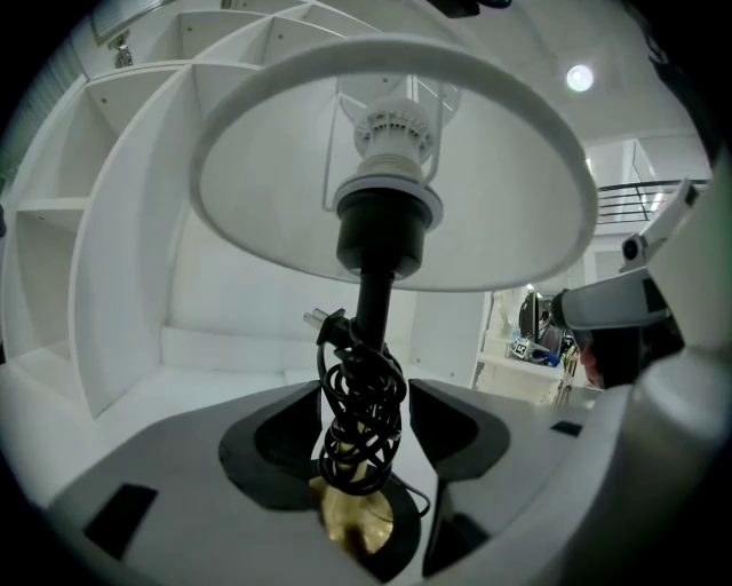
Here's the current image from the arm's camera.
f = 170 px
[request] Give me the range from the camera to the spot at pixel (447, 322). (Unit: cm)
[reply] Around 48.3 cm.
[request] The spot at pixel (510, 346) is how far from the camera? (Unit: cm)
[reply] It's 76.6 cm away.
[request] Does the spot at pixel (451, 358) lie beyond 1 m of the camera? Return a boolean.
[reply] False
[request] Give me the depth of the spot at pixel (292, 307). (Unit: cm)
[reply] It's 41.1 cm away.
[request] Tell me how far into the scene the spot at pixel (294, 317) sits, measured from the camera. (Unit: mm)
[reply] It's 414 mm away.
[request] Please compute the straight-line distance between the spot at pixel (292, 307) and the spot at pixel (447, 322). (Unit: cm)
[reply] It's about 43.7 cm.
